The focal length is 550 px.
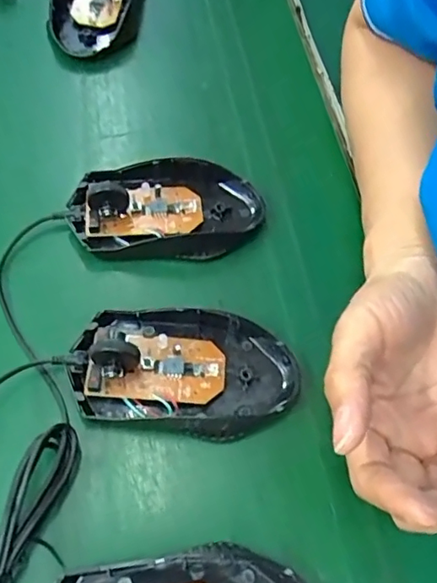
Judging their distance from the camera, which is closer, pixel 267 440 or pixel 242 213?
pixel 267 440

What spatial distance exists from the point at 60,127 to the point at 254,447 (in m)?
0.581

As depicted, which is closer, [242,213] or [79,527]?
[79,527]

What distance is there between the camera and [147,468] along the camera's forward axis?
0.902 ft

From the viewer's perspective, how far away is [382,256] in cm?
29.4

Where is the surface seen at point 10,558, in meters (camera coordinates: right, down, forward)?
(-0.086, 0.111, 0.228)

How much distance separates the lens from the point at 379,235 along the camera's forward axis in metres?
0.303

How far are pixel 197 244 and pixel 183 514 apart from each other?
0.146 m

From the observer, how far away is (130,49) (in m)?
0.428

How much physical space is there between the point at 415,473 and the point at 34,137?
640 millimetres

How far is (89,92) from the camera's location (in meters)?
0.399

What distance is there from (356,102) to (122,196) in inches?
6.37

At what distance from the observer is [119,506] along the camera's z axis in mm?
265

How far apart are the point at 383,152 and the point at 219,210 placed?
0.104 meters

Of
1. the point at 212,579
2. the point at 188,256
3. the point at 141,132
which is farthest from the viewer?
the point at 141,132

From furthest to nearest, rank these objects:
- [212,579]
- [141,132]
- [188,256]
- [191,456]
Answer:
[141,132], [188,256], [191,456], [212,579]

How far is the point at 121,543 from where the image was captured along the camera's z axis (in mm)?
256

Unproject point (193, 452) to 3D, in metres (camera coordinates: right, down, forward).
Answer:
(-0.013, 0.082, 0.280)

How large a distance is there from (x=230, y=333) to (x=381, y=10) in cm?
20.7

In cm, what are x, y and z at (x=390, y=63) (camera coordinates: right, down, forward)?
(10.8, -14.3, 35.1)

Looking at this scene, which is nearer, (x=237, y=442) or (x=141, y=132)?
(x=237, y=442)

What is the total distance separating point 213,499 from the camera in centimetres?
26.9

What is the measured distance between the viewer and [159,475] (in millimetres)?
274
